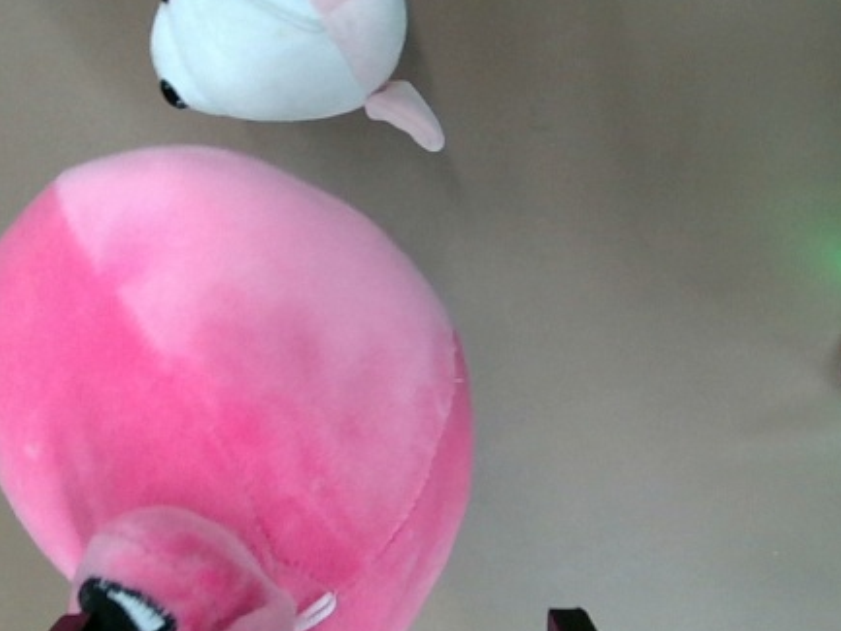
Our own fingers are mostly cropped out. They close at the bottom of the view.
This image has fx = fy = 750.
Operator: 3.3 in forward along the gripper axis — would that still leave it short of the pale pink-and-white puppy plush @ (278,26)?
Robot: Yes
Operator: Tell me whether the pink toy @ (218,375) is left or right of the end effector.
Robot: left
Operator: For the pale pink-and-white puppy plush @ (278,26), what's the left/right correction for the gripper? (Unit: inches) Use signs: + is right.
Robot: -1.0
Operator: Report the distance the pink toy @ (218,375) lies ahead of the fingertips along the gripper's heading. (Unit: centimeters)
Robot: 1.0
